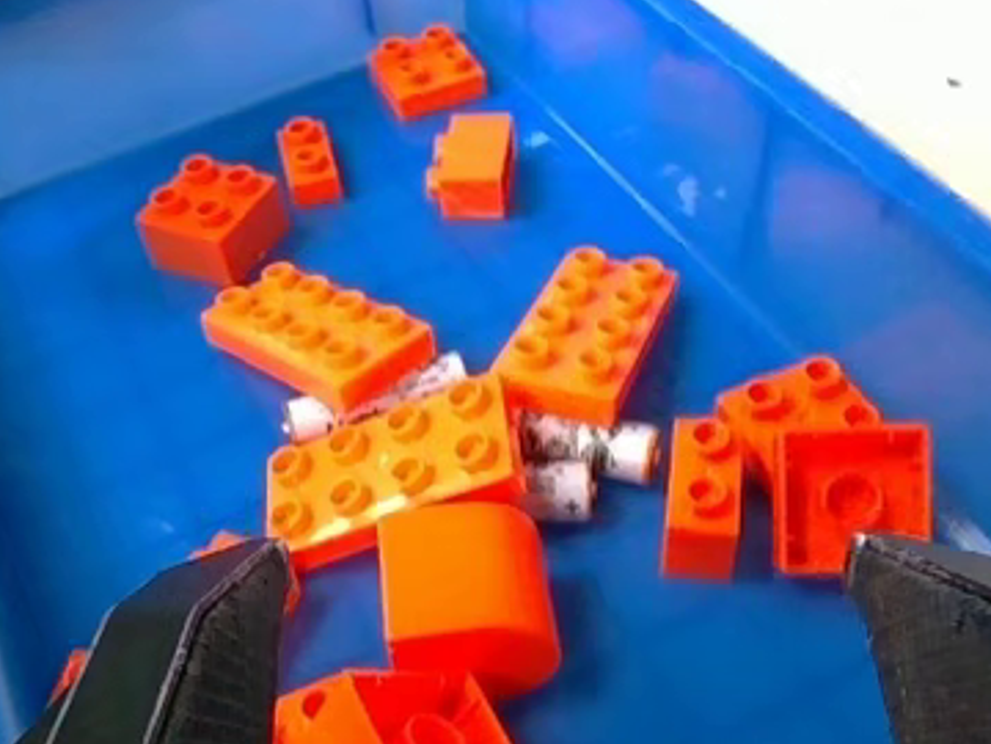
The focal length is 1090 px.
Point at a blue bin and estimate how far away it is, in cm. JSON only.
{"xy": [20, 436], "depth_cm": 28.1}
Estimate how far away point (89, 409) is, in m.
0.28
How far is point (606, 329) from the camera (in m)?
0.26
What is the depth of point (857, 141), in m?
0.23
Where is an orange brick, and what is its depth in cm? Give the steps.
Position in the image: (571, 362)
Endpoints: (533, 308), (643, 359)
Size in pixels = sqrt((643 - 533)^2 + (359 - 308)^2) = 121 px
Real size: about 3.0 cm
Distance from the camera = focal length * real size / size in pixels = 1090 * 3.0 / 121 = 27.0 cm
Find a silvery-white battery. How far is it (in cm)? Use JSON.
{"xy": [306, 422], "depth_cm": 26.4}
